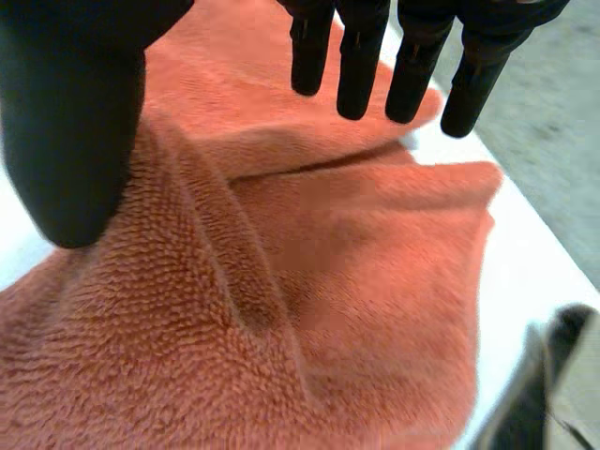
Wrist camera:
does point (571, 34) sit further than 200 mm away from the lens Yes.
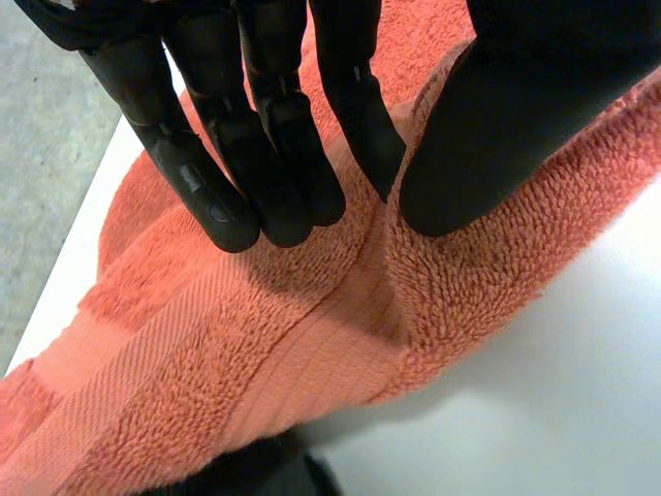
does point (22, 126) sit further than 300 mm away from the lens Yes.
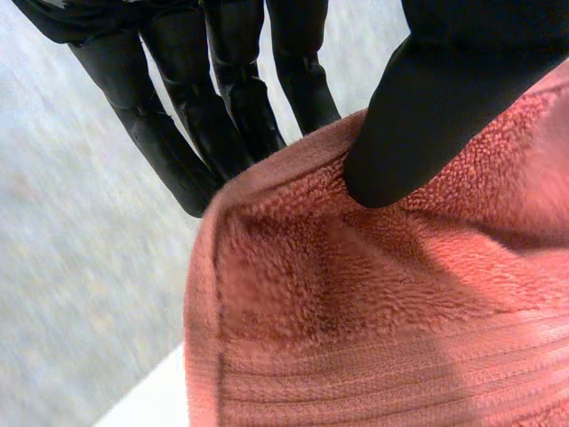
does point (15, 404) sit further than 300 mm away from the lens Yes.
